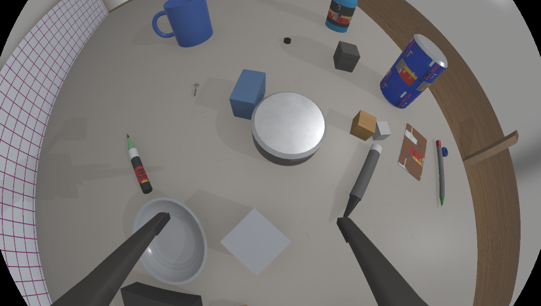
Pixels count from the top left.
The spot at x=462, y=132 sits 105 centimetres from the camera.
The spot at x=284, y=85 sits 25 centimetres from the camera.
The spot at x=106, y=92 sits 24 centimetres from the camera.
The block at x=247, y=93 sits 19 centimetres from the camera.
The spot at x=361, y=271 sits 17 centimetres from the camera.
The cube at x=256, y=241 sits 14 centimetres from the camera.
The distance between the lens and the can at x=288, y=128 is 19 centimetres.
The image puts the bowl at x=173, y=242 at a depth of 17 centimetres.
